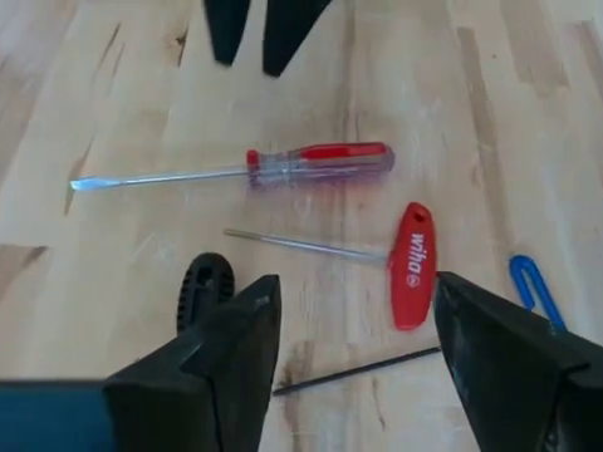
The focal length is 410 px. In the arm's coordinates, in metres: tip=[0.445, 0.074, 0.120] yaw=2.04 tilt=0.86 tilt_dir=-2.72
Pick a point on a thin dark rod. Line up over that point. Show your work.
Thin dark rod: at (352, 372)
Spot straight below the gripper: (325, 368)
Error right in the image ≈ 0.014 m
Error up in the image ≈ -0.001 m
Image right, in the arm's axes = (cos(yaw), sin(yaw)) = (cos(2.04), sin(2.04)) = (-0.452, 0.892)
Image up, in the arm's axes = (-sin(yaw), cos(yaw)) = (-0.892, -0.452)
Move = error right × image right + error up × image up = 0.014 × (-0.452, 0.892) + (-0.001) × (-0.892, -0.452) = (-0.005, 0.013) m
New position = tip + move = (0.445, 0.074) + (-0.005, 0.013) = (0.440, 0.087) m
Distance to move = √((-0.005)² + 0.013²) = 0.014 m
Lined up before moving (within 0.02 m)? 0.014 < 0.02, so yes
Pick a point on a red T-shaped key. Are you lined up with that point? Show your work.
Red T-shaped key: at (411, 266)
Spot straight below the gripper: (325, 368)
Error right in the image ≈ 0.047 m
Error up in the image ≈ 0.053 m
Image right, in the arm's axes = (cos(yaw), sin(yaw)) = (cos(2.04), sin(2.04)) = (-0.452, 0.892)
Image up, in the arm's axes = (-sin(yaw), cos(yaw)) = (-0.892, -0.452)
Move = error right × image right + error up × image up = 0.047 × (-0.452, 0.892) + 0.053 × (-0.892, -0.452) = (-0.069, 0.018) m
New position = tip + move = (0.445, 0.074) + (-0.069, 0.018) = (0.376, 0.092) m
Distance to move = √((-0.069)² + 0.018²) = 0.071 m
Lined up (within 0.02 m)? 0.071 ≥ 0.02, so no
